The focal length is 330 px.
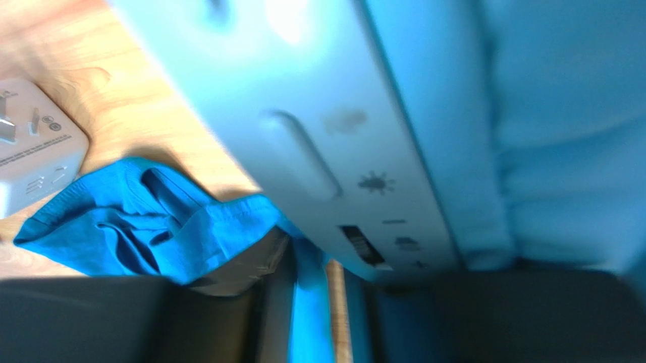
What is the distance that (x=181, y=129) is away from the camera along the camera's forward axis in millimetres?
170

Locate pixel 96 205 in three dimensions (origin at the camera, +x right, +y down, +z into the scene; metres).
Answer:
(-0.151, 0.017, 0.219)

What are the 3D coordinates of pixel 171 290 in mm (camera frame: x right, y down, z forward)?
(-17, 12, 37)

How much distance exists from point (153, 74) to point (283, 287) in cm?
12.4

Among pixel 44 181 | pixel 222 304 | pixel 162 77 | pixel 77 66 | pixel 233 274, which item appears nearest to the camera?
pixel 222 304

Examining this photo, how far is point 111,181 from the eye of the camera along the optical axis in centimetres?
20.4

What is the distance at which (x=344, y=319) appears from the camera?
19.7 cm

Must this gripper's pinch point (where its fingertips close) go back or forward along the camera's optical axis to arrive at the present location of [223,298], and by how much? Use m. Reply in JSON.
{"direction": "back", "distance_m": 0.104}

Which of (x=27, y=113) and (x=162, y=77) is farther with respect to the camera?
(x=27, y=113)

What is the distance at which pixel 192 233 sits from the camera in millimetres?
185

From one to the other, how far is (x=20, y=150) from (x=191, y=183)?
97 mm

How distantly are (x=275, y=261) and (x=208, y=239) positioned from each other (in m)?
0.11

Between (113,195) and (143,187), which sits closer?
(143,187)

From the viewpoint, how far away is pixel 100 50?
0.16 meters

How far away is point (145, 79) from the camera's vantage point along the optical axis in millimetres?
162

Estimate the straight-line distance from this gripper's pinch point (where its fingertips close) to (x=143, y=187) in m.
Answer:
0.11

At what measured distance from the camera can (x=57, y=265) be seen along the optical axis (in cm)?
37.7

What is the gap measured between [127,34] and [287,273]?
5.27 inches

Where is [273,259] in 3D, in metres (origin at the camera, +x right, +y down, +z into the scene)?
(-0.013, 0.022, 0.091)

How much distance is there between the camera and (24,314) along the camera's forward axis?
0.104 feet

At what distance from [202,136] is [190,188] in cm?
3.7

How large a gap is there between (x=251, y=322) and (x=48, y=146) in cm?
20.2

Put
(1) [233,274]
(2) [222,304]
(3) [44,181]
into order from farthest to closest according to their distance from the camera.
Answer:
1. (3) [44,181]
2. (1) [233,274]
3. (2) [222,304]

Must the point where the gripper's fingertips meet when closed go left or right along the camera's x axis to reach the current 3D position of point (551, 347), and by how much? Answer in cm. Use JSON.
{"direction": "right", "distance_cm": 2.2}

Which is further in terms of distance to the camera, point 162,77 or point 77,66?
point 77,66

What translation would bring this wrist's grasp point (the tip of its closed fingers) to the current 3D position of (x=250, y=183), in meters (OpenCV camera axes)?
(-0.035, -0.015, 0.021)

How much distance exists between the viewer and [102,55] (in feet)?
0.54
